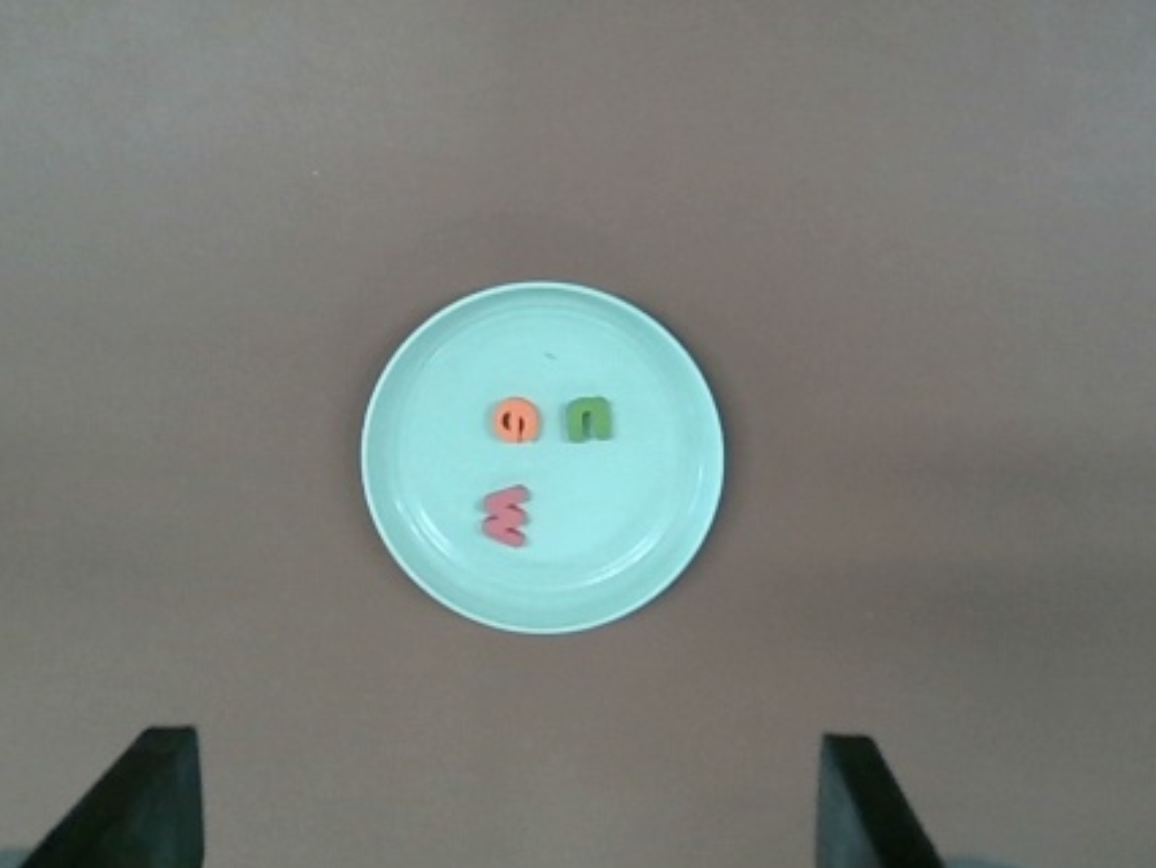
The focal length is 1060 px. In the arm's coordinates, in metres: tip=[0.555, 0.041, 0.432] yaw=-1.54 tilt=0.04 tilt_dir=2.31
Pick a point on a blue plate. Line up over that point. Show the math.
Blue plate: pixel (621, 466)
Going straight down, the gripper lands at: (584, 373)
Error right in the image ~ 0.020 m
Error up in the image ~ -0.054 m
Image right, in the arm's axes = (cos(yaw), sin(yaw)) = (cos(-1.54), sin(-1.54)) = (0.031, -1.000)
Image up, in the arm's axes = (-sin(yaw), cos(yaw)) = (1.000, 0.031)
Move = error right * image right + error up * image up = 0.020 * (0.031, -1.000) + (-0.054) * (1.000, 0.031) = (-0.053, -0.022) m
Target = tip + move = (0.555, 0.041) + (-0.053, -0.022) = (0.502, 0.019) m
Distance to move = sqrt((-0.053)**2 + (-0.022)**2) = 0.057 m
Already lined up (within 0.02 m)? 0.057 >= 0.02, so no
